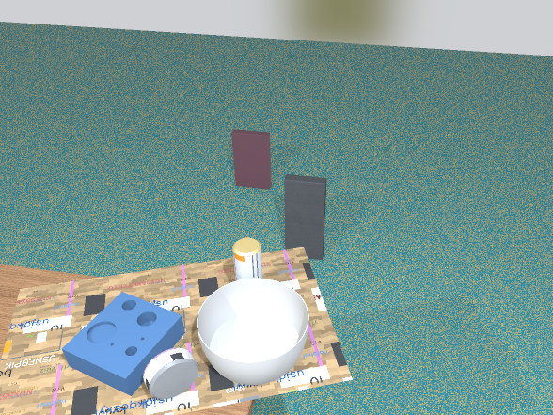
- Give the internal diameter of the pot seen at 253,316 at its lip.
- Approximately 19 centimeters.
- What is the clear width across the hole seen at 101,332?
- Approximately 5 centimeters.
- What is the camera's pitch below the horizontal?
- Approximately 36°.
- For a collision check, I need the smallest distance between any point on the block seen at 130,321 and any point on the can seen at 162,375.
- Approximately 2 centimeters.
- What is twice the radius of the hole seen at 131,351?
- Approximately 2 centimeters.
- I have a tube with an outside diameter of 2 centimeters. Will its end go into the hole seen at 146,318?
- Yes.
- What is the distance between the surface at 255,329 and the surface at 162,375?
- Approximately 21 centimeters.
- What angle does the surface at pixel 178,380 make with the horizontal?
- Approximately 90°.
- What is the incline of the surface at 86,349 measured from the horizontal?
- Approximately 0°.
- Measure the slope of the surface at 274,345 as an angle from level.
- Approximately 0°.
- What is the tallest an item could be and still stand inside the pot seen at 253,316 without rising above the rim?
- Approximately 8 centimeters.
